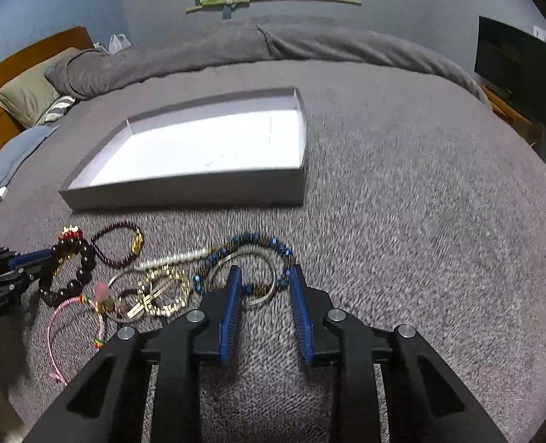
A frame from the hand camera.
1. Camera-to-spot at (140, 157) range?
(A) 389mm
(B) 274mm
(B)
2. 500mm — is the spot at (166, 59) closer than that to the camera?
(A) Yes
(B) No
(B)
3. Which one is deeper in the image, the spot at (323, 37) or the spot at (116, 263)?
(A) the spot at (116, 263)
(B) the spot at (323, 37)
(B)
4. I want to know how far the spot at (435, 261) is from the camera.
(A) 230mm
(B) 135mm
(B)
